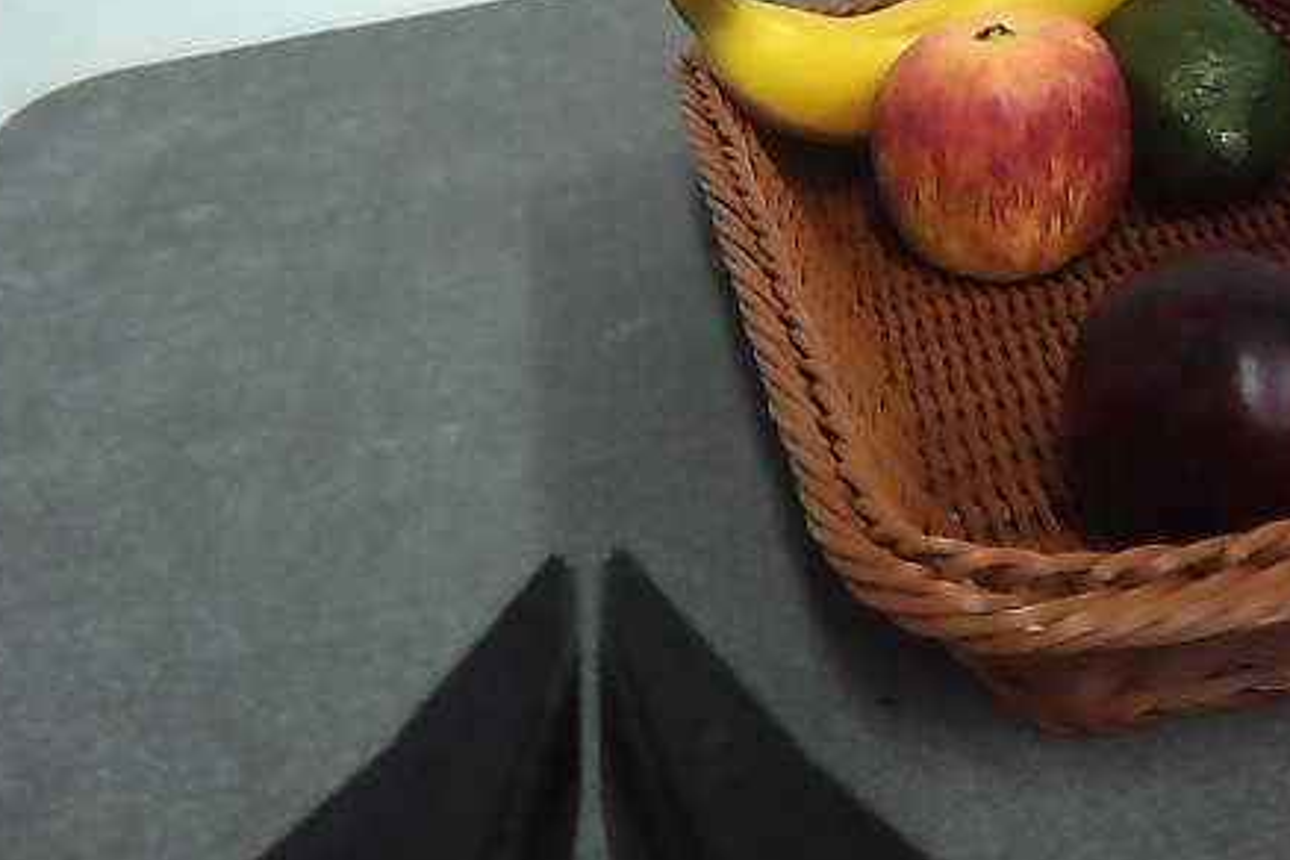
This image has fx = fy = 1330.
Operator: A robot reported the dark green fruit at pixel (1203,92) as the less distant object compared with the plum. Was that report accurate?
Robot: no
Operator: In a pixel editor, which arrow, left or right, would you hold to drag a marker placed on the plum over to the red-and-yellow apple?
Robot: left
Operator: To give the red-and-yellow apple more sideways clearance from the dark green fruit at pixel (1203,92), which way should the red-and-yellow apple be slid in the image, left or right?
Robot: left
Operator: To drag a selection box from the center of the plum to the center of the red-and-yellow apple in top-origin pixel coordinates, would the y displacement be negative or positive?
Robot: negative
